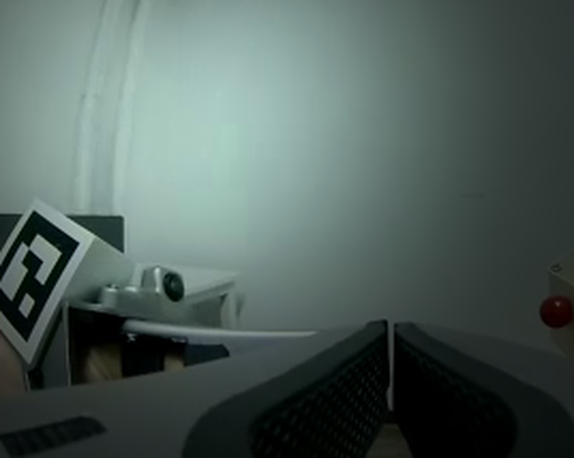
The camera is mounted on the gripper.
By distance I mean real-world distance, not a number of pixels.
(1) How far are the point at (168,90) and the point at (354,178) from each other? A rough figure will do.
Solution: Close to 5 feet.
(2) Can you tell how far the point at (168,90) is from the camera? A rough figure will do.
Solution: Maybe 7 feet.
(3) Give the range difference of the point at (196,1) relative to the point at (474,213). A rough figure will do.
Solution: About 2 feet.
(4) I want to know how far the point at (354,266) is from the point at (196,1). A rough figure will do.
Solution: The distance is about 7 feet.
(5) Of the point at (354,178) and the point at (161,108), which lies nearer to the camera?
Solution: The point at (354,178) sits closer.
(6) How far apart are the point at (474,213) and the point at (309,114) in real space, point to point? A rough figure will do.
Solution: roughly 3 feet
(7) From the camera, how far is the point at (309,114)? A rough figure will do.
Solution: Close to 5 feet.
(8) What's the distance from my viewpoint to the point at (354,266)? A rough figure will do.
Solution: It's roughly 5 feet from the lens.
